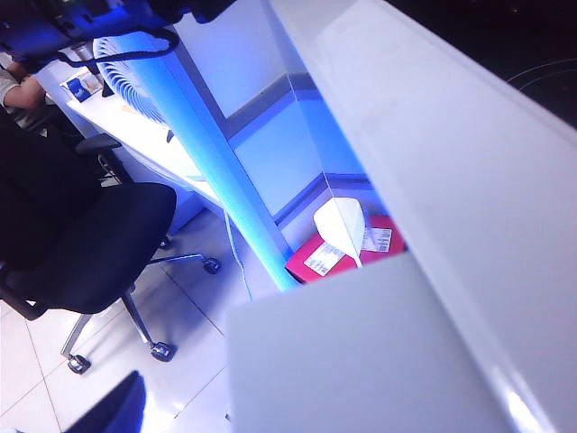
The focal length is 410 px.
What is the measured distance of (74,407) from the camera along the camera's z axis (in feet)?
4.11

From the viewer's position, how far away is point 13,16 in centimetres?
22.3
